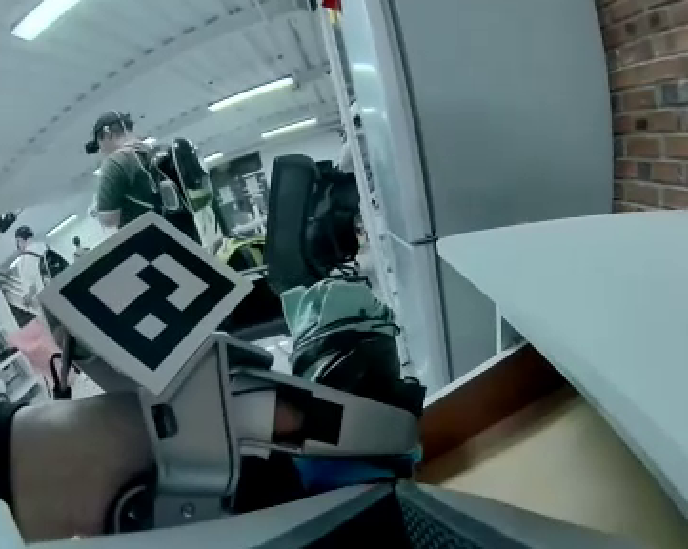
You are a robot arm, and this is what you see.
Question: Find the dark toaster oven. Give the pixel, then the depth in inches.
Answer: Can't see any dark toaster oven

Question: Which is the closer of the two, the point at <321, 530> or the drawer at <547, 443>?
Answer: point at <321, 530>

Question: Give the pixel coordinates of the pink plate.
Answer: Not in the image

